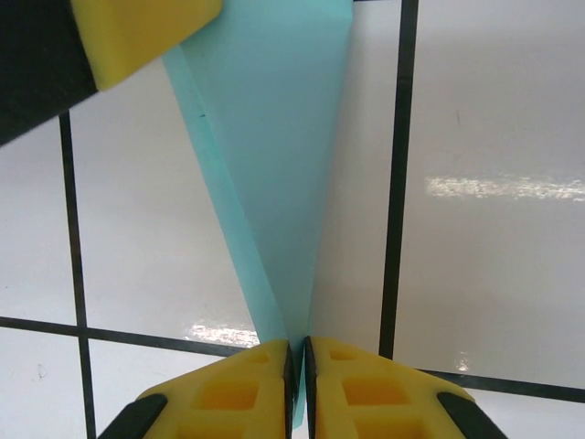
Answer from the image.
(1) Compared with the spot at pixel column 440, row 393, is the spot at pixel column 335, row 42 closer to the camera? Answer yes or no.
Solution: No.
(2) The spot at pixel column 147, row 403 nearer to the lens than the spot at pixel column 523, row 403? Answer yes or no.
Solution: Yes.
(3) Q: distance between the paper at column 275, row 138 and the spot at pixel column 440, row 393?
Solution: 67 millimeters.
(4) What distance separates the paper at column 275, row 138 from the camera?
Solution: 93 millimeters.
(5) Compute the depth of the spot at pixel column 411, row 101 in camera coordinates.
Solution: 90 millimeters.
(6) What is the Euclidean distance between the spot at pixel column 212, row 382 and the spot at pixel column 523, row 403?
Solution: 85 millimeters.
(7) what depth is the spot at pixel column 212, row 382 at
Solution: 69 millimeters.
